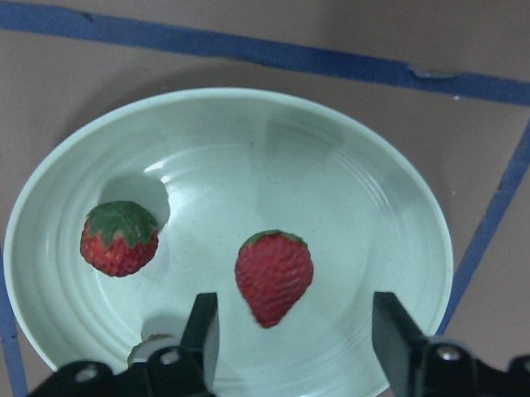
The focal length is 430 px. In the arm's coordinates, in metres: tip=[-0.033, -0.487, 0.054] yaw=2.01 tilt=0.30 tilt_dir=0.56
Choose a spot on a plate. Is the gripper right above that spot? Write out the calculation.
Plate: at (228, 164)
Where the gripper would land: (290, 261)
Offset right in the image ≈ -0.025 m
Offset up in the image ≈ 0.041 m
Image right, in the arm's axes = (cos(yaw), sin(yaw)) = (cos(2.01), sin(2.01)) = (-0.425, 0.905)
Image up, in the arm's axes = (-sin(yaw), cos(yaw)) = (-0.905, -0.425)
Move = offset right * image right + offset up * image up = -0.025 * (-0.425, 0.905) + 0.041 * (-0.905, -0.425) = (-0.026, -0.040) m
Goal = tip + move = (-0.033, -0.487) + (-0.026, -0.040) = (-0.059, -0.527) m
Distance to move = sqrt((-0.026)^2 + (-0.040)^2) = 0.048 m
Lined up (within 0.02 m)? 0.048 >= 0.02, so no
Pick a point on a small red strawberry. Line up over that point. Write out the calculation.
Small red strawberry: at (273, 263)
Where the gripper would land: (290, 261)
Offset right in the image ≈ -0.008 m
Offset up in the image ≈ 0.000 m
Image right, in the arm's axes = (cos(yaw), sin(yaw)) = (cos(2.01), sin(2.01)) = (-0.425, 0.905)
Image up, in the arm's axes = (-sin(yaw), cos(yaw)) = (-0.905, -0.425)
Move = offset right * image right + offset up * image up = -0.008 * (-0.425, 0.905) + 0.000 * (-0.905, -0.425) = (0.003, -0.007) m
Goal = tip + move = (-0.033, -0.487) + (0.003, -0.007) = (-0.030, -0.494) m
Distance to move = sqrt(0.003^2 + (-0.007)^2) = 0.008 m
Lined up before the move (within 0.02 m)? 0.008 < 0.02, so yes
